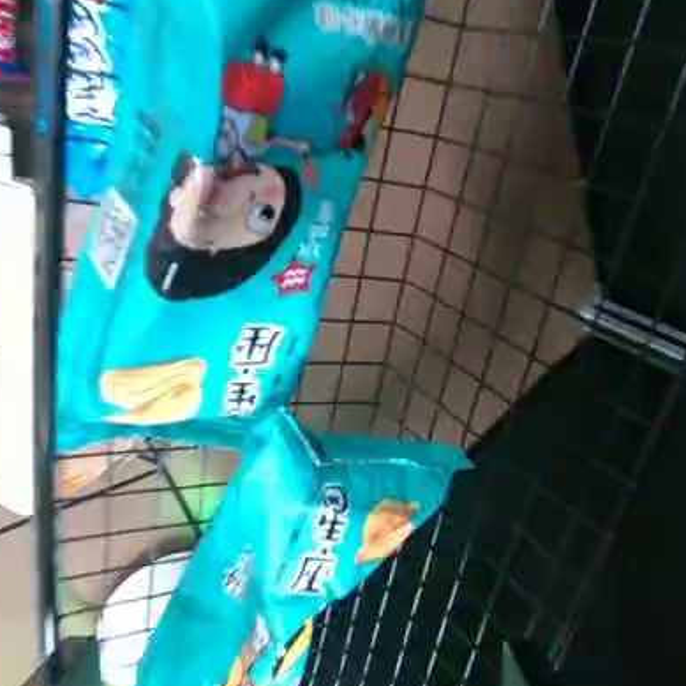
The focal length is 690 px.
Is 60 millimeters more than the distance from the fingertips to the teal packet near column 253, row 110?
No.
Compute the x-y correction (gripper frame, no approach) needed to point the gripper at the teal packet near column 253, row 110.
Left by 15 millimeters, up by 128 millimeters.
